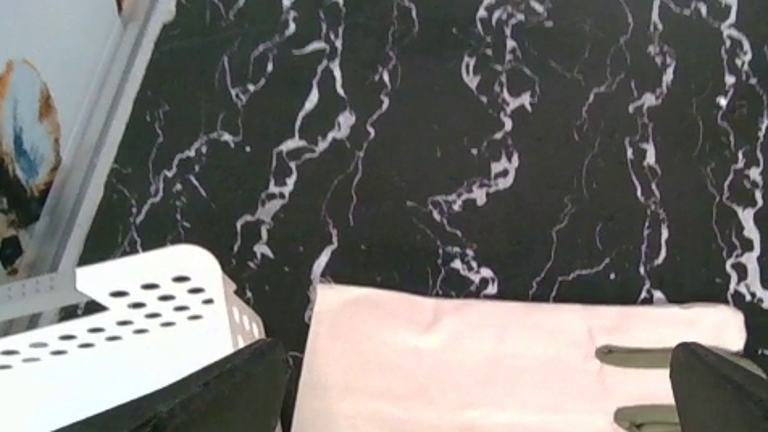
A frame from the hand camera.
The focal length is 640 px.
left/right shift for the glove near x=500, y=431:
Right: 1 cm.
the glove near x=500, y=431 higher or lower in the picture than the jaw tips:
Lower.
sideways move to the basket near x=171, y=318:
Left: 16 cm.
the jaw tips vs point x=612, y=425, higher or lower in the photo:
Higher.
